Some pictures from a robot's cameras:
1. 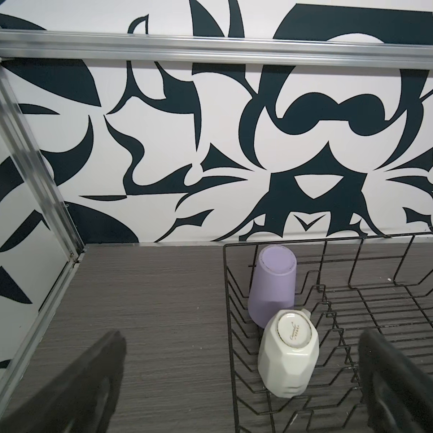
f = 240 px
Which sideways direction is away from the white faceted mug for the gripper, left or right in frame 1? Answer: left
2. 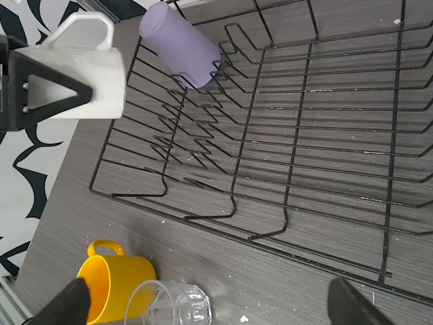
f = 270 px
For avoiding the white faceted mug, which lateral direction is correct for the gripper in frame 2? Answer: right
